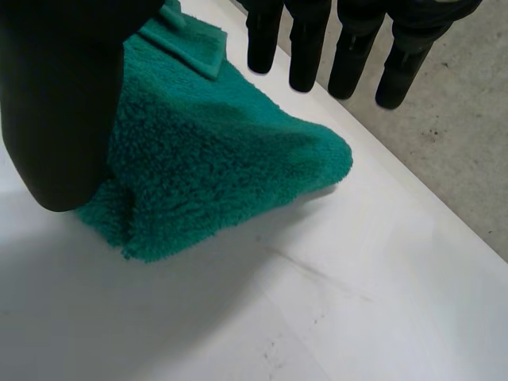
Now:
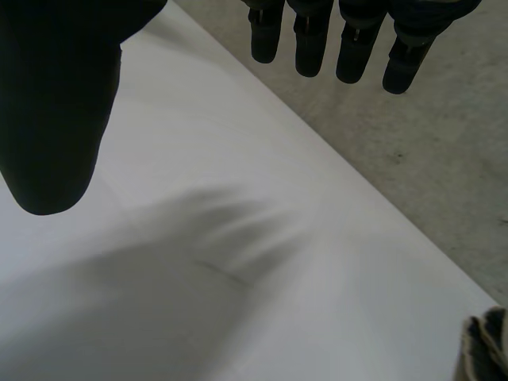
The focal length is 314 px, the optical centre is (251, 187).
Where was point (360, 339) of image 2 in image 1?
[435, 334]
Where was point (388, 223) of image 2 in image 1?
[427, 205]
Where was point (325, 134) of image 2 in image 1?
[354, 109]
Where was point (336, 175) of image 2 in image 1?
[371, 153]
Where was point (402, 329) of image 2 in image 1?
[467, 320]
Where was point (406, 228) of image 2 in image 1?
[443, 211]
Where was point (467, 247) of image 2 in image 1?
[505, 231]
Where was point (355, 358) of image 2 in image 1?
[435, 356]
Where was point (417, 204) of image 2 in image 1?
[452, 185]
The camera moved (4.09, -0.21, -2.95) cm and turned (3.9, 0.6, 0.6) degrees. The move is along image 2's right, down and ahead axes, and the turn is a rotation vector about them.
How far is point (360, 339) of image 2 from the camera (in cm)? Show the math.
Match in image 1: (435, 334)
Lens distortion: small
With the camera's turn undone = (435, 334) rotated by (-3.9, -0.6, -0.6) degrees = (439, 358)
Shift in x = 439 - 360 = 79 px
Pixels from centre = 439 - 251 = 188 px
Depth = (focal length * move right - pixels from centre * move ahead) / shift = (314 * 4.09 - 188 * (-2.95)) / 79 = (1284.26 - (-554.6)) / 79 = 1838.86 / 79 = 23.3 cm
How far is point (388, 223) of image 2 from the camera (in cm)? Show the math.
Match in image 1: (427, 205)
Lens distortion: small
With the camera's turn undone = (427, 205) rotated by (-3.9, -0.6, -0.6) degrees = (424, 225)
Shift in x = 424 - 388 = 36 px
Pixels from centre = 424 - 251 = 173 px
Depth = (focal length * move right - pixels from centre * move ahead) / shift = (314 * 4.09 - 173 * (-2.95)) / 36 = (1284.26 - (-510.35)) / 36 = 1794.61 / 36 = 49.9 cm
